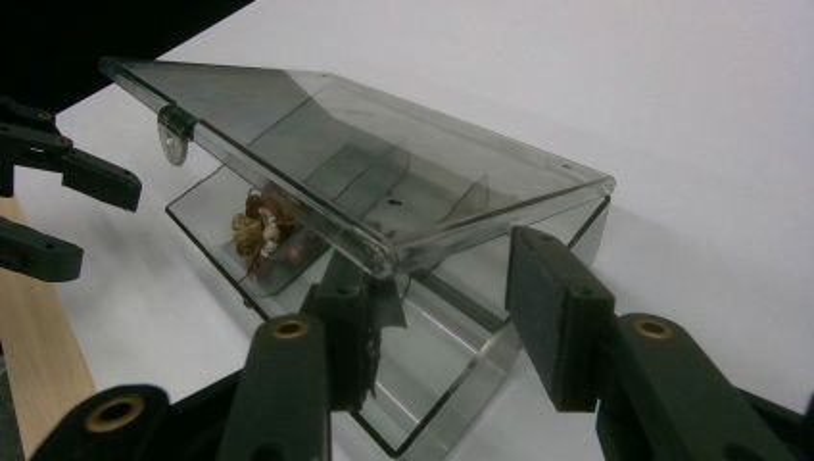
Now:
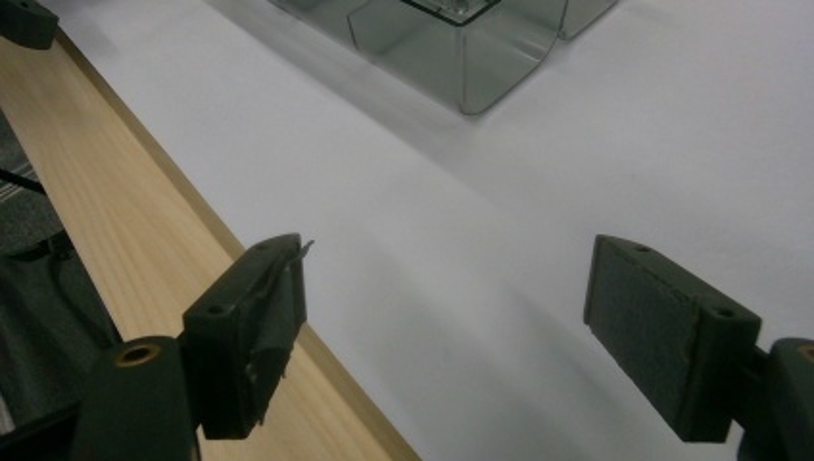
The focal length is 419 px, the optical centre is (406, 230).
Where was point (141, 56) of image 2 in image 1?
[131, 347]
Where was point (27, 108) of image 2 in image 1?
[33, 389]
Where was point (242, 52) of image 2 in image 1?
[221, 344]
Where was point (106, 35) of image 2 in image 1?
[104, 318]
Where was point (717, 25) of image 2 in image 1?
[688, 315]
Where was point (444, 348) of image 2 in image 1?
out of view
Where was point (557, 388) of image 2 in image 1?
out of view
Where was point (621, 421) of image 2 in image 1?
out of view
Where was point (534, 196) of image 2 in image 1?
out of view
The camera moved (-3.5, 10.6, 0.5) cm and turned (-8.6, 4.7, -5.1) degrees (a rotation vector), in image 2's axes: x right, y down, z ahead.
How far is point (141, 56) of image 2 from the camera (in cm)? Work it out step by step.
In image 1: (131, 347)
Lens distortion: small
With the camera's turn undone = (131, 347) rotated by (8.6, -4.7, 5.1) degrees = (80, 259)
Shift in y = 259 - 56 = 203 px
Pixels from centre = 259 - 230 = 29 px
Depth = (focal length * move down - pixels from centre * move ahead) / shift = (419 * 10.6 - 29 * 0.5) / 203 = (4441.4 - 14.5) / 203 = 4426.9 / 203 = 21.8 cm
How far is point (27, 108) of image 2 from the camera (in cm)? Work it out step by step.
In image 1: (33, 389)
Lens distortion: small
With the camera's turn undone = (33, 389) rotated by (8.6, -4.7, 5.1) degrees = (-27, 294)
Shift in y = 294 - 108 = 186 px
Pixels from centre = 294 - 230 = 64 px
Depth = (focal length * move down - pixels from centre * move ahead) / shift = (419 * 10.6 - 64 * 0.5) / 186 = (4441.4 - 32) / 186 = 4409.4 / 186 = 23.7 cm
